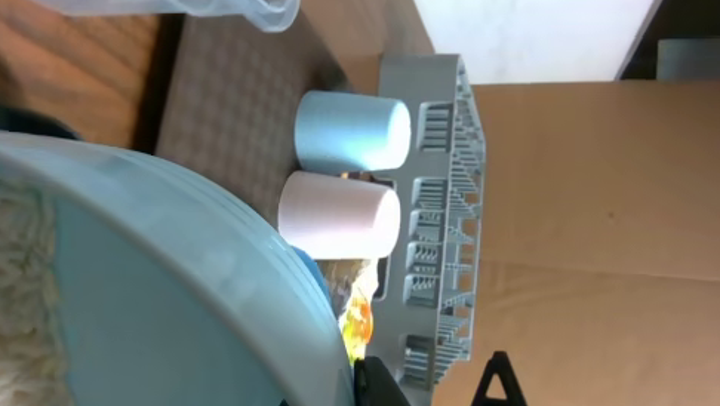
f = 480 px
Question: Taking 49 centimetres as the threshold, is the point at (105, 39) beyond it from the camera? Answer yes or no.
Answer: no

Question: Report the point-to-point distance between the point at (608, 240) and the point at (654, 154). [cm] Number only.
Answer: 20.2

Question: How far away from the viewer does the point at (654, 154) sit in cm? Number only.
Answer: 102.0

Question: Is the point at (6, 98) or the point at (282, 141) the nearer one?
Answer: point at (6, 98)

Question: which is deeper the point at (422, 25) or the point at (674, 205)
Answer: point at (674, 205)

